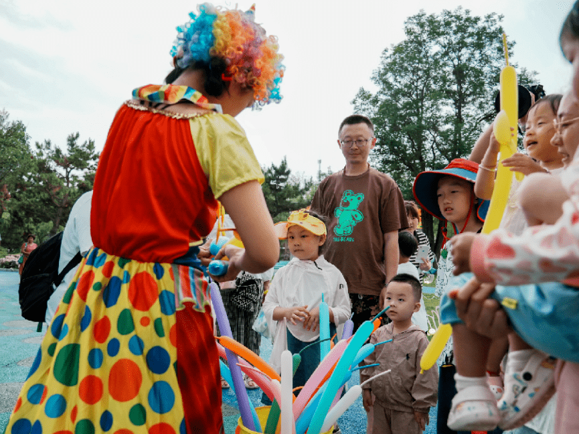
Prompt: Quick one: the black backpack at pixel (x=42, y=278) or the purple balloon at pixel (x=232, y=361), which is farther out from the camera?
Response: That's the black backpack.

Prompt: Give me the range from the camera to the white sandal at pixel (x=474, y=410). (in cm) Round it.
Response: I'd say 109 cm.

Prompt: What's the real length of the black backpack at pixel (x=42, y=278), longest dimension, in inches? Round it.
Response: 18 in.

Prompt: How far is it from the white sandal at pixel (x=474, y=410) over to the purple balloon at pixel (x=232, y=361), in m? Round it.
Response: They're about 0.96 m apart.

